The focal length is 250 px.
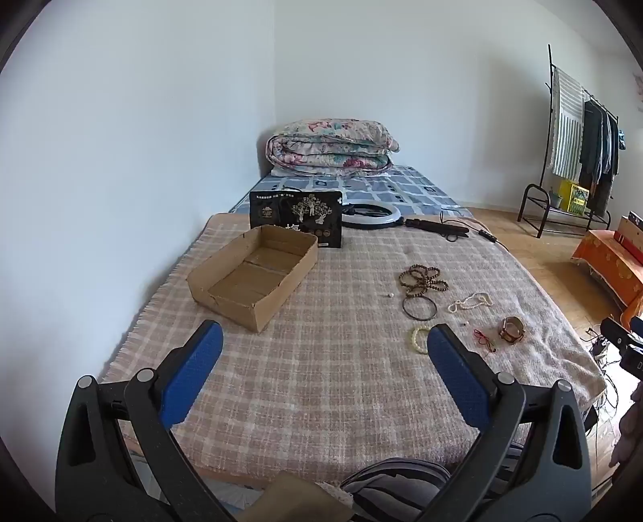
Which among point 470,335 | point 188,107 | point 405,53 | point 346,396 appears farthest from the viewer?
point 405,53

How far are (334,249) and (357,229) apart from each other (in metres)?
0.14

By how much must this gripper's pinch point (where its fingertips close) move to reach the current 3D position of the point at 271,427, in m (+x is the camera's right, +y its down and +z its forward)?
(-0.065, 0.188, 0.125)

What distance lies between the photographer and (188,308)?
43.3cm

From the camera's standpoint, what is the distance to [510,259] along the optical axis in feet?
1.89

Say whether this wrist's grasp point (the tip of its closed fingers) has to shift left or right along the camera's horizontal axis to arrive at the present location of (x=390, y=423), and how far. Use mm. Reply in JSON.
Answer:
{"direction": "right", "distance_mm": 89}

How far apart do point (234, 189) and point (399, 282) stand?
79.4cm

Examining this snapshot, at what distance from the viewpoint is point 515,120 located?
1459 millimetres

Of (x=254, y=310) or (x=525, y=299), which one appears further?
(x=525, y=299)

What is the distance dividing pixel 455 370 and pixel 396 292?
42.0 centimetres

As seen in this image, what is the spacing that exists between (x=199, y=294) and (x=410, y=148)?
182.3 cm

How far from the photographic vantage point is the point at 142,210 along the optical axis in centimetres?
43.3

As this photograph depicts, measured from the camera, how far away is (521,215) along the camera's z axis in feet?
5.58

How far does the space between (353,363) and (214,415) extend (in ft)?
0.71

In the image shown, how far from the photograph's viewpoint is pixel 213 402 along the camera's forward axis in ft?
0.91

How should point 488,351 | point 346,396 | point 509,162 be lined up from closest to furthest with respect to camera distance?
point 346,396
point 488,351
point 509,162

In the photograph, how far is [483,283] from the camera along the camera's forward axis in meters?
0.49

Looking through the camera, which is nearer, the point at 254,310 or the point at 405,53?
the point at 254,310

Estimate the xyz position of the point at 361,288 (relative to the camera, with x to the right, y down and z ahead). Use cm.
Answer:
(7.9, 7.2, 49.9)

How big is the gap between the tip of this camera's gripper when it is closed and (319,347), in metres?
0.27

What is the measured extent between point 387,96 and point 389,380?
1837 millimetres

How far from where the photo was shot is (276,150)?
1.27 metres

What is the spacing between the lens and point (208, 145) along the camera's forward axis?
717 mm

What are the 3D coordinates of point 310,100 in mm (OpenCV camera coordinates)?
(-87, -1104, 1550)

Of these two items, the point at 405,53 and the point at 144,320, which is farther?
the point at 405,53

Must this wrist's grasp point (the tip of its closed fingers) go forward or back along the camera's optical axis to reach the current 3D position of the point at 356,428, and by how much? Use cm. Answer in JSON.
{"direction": "forward", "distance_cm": 12.6}

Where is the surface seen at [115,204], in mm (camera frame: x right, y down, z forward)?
(-396, -95, 348)
